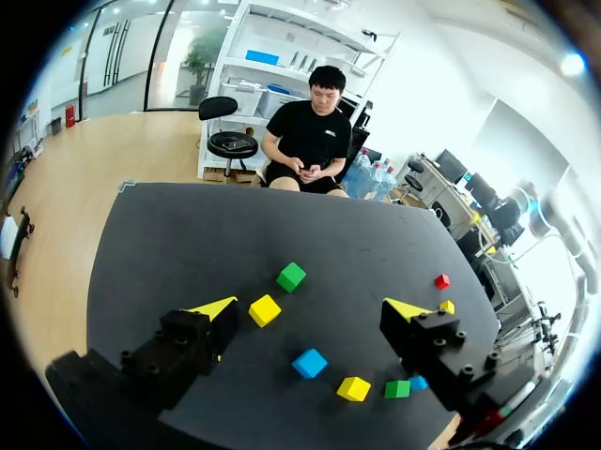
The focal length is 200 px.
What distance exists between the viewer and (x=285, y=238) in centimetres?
37.5

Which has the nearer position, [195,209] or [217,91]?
[195,209]

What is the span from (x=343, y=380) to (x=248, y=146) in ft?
3.809

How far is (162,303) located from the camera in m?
0.201

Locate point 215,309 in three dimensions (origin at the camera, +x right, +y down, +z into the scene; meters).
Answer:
(-0.046, 0.040, 0.084)

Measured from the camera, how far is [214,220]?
33.3cm

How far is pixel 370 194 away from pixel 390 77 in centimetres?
150.1

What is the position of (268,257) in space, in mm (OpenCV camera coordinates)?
(-71, 48, 330)

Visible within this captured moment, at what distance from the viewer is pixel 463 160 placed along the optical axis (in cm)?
259.8

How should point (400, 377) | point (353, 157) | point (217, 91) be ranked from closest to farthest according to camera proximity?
1. point (400, 377)
2. point (217, 91)
3. point (353, 157)

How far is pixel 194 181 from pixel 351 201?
54.46 inches

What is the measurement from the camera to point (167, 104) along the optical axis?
208.8cm

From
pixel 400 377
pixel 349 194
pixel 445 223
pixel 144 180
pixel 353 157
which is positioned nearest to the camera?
pixel 400 377

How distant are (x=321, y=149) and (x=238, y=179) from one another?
0.724 metres

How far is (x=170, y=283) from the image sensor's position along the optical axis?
224 mm

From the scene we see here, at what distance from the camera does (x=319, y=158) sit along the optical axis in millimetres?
1191

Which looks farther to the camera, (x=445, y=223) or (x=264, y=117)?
(x=445, y=223)

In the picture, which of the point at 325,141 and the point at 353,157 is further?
the point at 353,157

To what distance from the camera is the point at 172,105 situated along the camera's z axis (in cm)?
212.8

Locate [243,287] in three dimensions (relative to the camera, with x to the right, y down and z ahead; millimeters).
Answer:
(-98, 87, 275)

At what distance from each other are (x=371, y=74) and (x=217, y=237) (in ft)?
6.150

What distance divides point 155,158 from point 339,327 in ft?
6.673

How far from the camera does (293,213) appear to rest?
0.432 metres
